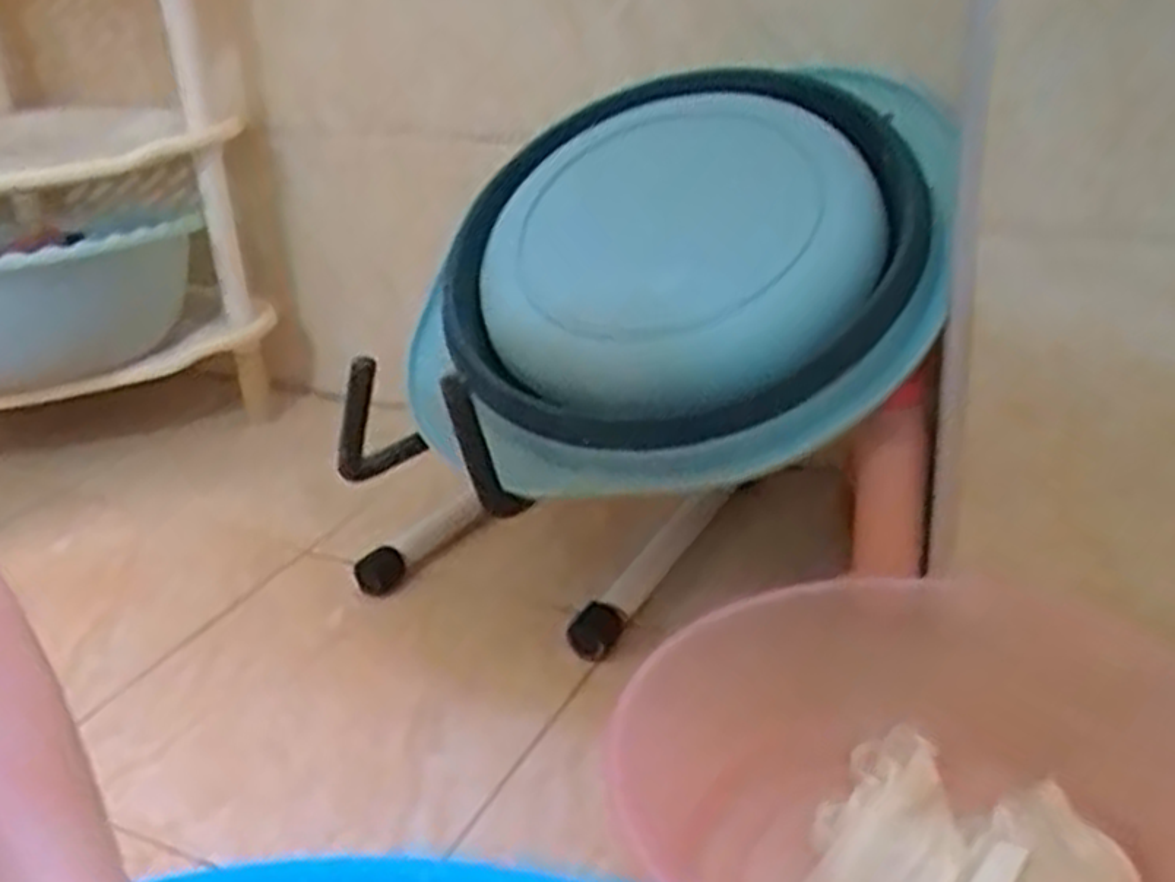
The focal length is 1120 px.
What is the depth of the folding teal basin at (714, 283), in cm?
79.6
